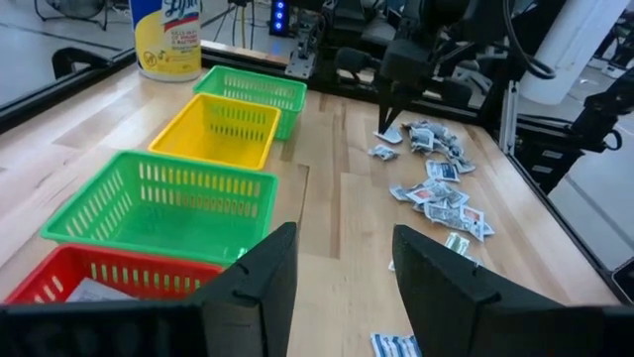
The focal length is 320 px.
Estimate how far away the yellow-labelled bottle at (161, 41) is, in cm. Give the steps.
Physical size ~ 10.2 cm
Endpoints: (135, 41), (199, 41)
Apparent size = 199 - 135 = 64 px
Depth = focal length * physical size / apparent size = 320 * 10.2 / 64 = 51.0 cm
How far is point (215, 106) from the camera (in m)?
0.43
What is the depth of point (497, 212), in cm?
44.4
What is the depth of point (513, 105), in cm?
63.2
